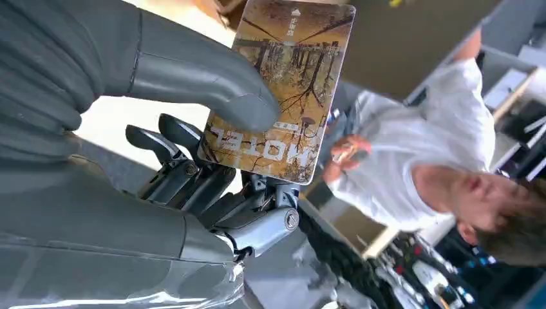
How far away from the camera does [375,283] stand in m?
1.797

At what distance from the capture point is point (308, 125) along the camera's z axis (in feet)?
0.386

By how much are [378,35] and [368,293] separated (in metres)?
1.716

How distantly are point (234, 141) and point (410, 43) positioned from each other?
0.324 m

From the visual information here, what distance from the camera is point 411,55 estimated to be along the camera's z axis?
0.339 m

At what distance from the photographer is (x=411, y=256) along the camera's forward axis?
3.633 metres

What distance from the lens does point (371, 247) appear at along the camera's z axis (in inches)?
92.04

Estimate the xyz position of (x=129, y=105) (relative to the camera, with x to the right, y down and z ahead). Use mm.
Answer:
(-193, -69, 371)

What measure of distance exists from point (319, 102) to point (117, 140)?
36.4 cm

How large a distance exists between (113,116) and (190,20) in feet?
0.530

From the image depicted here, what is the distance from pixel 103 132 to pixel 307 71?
0.348m

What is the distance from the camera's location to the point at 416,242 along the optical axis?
369.8 centimetres

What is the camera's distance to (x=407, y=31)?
0.364 meters

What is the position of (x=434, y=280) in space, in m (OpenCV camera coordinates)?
(1.957, 1.503, 3.345)

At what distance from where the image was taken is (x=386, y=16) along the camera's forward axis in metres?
0.405

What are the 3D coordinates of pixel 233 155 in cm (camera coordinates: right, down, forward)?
(-1.8, 0.0, 12.5)

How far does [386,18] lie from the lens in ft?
1.322
